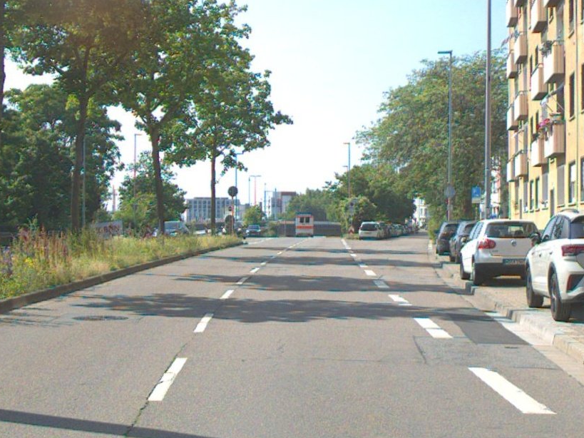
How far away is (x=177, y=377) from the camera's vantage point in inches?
441

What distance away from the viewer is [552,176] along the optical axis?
45.0 meters

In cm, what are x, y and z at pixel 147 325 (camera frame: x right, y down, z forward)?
(-205, 145, 1636)

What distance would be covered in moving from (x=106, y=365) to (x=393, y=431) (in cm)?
434

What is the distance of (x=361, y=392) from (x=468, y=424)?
1.69 metres

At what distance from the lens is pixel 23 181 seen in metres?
77.2

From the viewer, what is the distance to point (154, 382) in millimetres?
10840

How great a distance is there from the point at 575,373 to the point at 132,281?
17.0m

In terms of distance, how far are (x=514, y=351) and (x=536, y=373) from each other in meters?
2.14

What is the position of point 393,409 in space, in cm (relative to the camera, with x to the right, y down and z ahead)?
(85, 152, 963)

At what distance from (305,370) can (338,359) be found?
92 centimetres

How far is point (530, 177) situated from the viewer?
182ft

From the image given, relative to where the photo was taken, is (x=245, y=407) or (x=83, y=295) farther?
(x=83, y=295)

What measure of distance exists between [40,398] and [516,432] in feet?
13.1

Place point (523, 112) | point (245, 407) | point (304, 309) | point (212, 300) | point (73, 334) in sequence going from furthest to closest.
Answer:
1. point (523, 112)
2. point (212, 300)
3. point (304, 309)
4. point (73, 334)
5. point (245, 407)

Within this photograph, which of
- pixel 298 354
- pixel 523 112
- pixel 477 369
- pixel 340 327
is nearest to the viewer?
pixel 477 369

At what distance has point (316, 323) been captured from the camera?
17171mm

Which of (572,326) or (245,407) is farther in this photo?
(572,326)

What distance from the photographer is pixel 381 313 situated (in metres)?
19.0

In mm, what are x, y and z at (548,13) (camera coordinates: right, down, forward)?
(10364, -7899, 46491)

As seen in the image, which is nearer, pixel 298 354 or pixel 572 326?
pixel 298 354

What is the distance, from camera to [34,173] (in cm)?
7722

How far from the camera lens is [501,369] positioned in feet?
39.9
